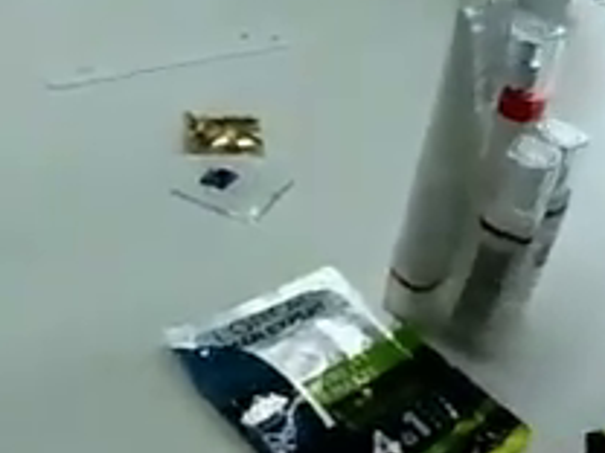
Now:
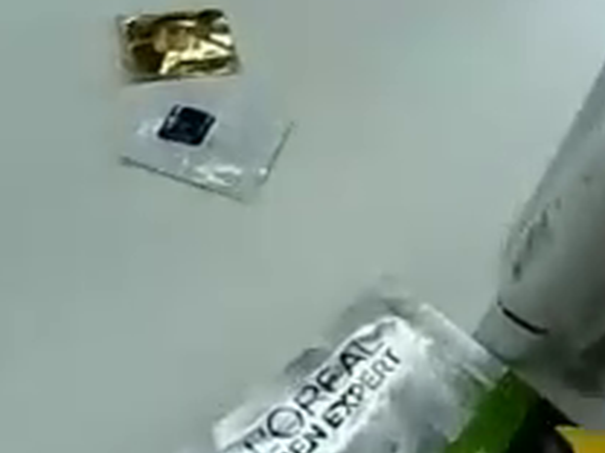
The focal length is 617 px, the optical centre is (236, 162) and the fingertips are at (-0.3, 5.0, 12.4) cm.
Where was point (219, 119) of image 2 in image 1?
[241, 177]
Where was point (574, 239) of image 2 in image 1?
[418, 208]
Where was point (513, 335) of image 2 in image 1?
[402, 297]
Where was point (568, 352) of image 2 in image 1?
[443, 312]
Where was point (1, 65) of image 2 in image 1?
[100, 133]
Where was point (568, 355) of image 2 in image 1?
[443, 315]
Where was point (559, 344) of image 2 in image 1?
[435, 304]
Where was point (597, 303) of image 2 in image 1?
[447, 263]
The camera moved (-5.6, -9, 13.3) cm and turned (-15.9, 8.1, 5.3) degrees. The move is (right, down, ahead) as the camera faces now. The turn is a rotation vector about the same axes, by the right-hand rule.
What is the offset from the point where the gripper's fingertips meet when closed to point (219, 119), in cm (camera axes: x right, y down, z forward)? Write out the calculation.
Match in image 1: (241, 177)
Lens distortion: small
With the camera's turn undone = (241, 177) rotated by (15.9, -8.1, -5.3) degrees = (145, 5)
Parallax in y = 5 - 119 = -114 px
Pixels from centre = 5 - 162 = -157 px
Depth = (focal length · move down - pixels from centre · move ahead) / parallax = (617 · (-9) - (-157) · 13.3) / (-114) = (-5553 - (-2088.1)) / (-114) = -3464.9 / (-114) = 30.4 cm
Right of the camera = (x - centre x) · depth / focal length = (219 - 236) · 30.4 / 617 = -0.8 cm
Down from the camera = (y - centre y) · depth / focal length = (119 - 162) · 30.4 / 617 = -2.1 cm
From the fingertips = (right, down, depth) - fingertips = (-0.8, -2.1, 30.4) - (-0.3, 5.0, 12.4) = (-0.5, -7.1, 18.0) cm
Is that point where the fingertips would close? no
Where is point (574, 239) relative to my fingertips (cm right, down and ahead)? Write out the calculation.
Match in image 1: (418, 208)
Lens distortion: too large to triangulate
Estimated depth ≈ 16.5 cm
Right of the camera ≈ 10.2 cm
Down from the camera ≈ 2.3 cm
From the fingertips = (right, down, depth) - fingertips = (10.2, 2.3, 16.5) - (-0.3, 5.0, 12.4) = (10.5, -2.7, 4.1) cm
Is that point where the fingertips would close? no
